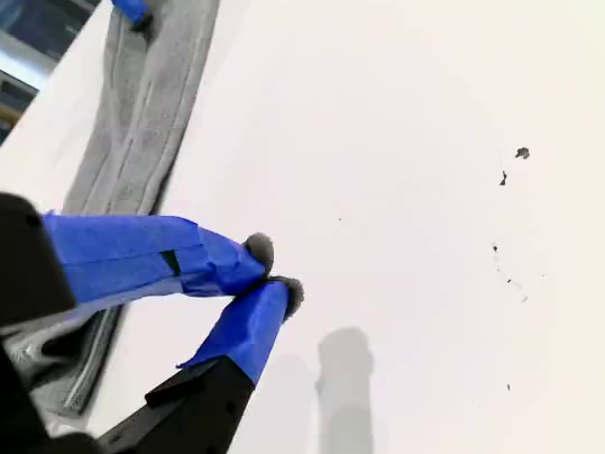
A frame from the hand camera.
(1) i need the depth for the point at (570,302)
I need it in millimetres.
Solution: 129
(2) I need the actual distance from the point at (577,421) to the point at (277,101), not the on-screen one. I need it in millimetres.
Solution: 201
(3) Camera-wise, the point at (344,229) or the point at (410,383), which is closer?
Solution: point at (410,383)
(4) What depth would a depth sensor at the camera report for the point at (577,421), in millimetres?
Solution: 118
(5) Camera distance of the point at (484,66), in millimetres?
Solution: 181
